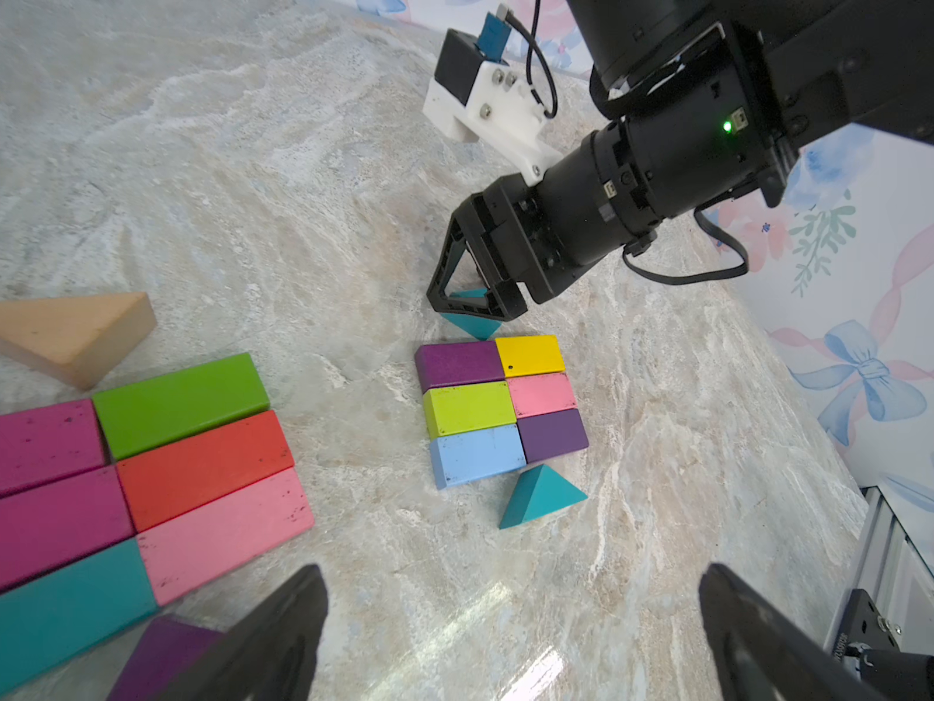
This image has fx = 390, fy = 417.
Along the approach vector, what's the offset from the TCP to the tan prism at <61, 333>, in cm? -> Around 8.4 cm.
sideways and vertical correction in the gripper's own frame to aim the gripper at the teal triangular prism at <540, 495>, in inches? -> 0.6 in to the right / 3.8 in down.
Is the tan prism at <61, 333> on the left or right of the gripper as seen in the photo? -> Left.
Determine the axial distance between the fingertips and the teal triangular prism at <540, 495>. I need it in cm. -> Around 12.2 cm.
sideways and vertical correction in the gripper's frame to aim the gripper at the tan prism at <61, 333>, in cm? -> 18.5 cm to the left / 2.4 cm up.
